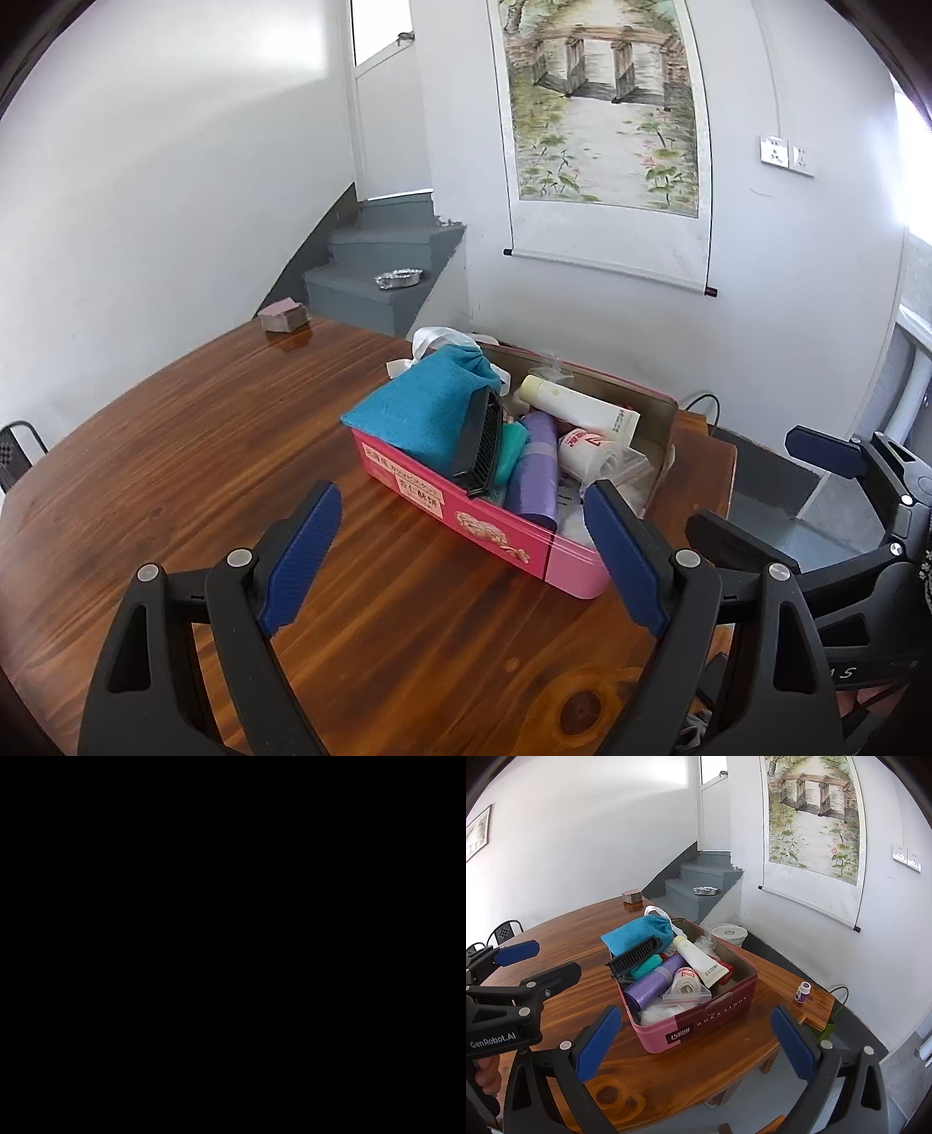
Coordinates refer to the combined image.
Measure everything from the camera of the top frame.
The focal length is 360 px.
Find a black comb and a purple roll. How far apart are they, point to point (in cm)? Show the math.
Black comb: at (482, 445), depth ≈ 23.0 cm
Purple roll: at (533, 472), depth ≈ 23.6 cm
Gap in the image plane ≈ 4.1 cm
Depth gap = 23.6 - 23.0 = 0.6 cm
Total distance = √(gap in the image plane² + depth gap²) = √(4.1² + 0.6²) = 4.1 cm
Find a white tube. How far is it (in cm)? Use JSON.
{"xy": [583, 403], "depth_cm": 27.9}
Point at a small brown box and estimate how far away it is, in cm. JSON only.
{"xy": [284, 314], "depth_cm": 65.0}
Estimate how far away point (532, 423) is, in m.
0.28
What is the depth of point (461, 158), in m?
1.28
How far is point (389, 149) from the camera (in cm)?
164.0
